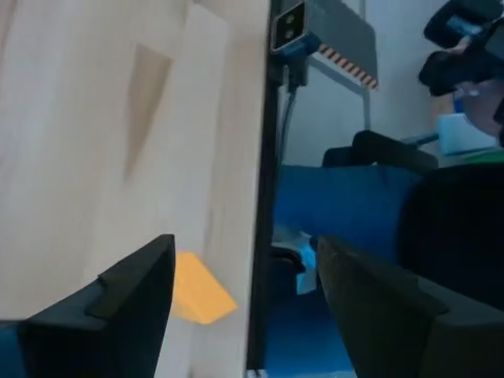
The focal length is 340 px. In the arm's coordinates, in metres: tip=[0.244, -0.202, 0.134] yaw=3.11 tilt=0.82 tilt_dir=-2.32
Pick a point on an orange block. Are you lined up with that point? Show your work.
Orange block: at (196, 291)
Going straight down, the gripper lands at: (105, 263)
Offset right in the picture ≈ 0.060 m
Offset up in the picture ≈ -0.019 m
Picture right, in the arm's axes = (cos(yaw), sin(yaw)) = (cos(3.11), sin(3.11)) = (-1.000, 0.032)
Picture up, in the arm's axes = (-sin(yaw), cos(yaw)) = (-0.032, -1.000)
Move = offset right × picture right + offset up × picture up = 0.060 × (-1.000, 0.032) + (-0.019) × (-0.032, -1.000) = (-0.059, 0.021) m
Goal = tip + move = (0.244, -0.202) + (-0.059, 0.021) = (0.185, -0.181) m
Length of the move = √((-0.059)² + 0.021²) = 0.063 m
Lined up (within 0.02 m)? 0.063 ≥ 0.02, so no
